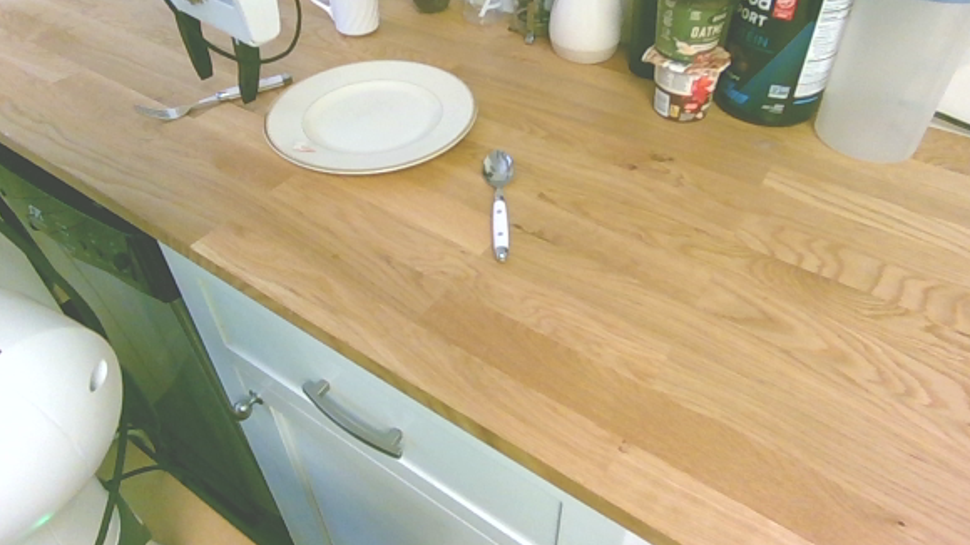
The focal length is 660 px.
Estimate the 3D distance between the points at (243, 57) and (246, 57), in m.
0.005
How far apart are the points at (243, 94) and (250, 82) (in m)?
0.018
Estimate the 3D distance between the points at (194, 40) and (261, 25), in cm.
15.5
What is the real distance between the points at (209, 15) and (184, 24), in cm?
8.0
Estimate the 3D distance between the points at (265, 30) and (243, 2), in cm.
4.0
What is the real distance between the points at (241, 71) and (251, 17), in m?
0.095
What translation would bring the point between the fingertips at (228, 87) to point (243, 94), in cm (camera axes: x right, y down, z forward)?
3.3, 1.3, -3.6
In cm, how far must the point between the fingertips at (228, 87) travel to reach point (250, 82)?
6.0
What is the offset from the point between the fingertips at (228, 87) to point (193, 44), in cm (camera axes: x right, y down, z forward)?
-3.4, -5.0, -2.1
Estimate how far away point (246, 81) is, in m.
0.777
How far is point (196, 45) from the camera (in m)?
0.809
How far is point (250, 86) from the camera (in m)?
0.787
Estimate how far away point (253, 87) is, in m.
0.793
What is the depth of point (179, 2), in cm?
75.9
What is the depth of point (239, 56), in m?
0.752
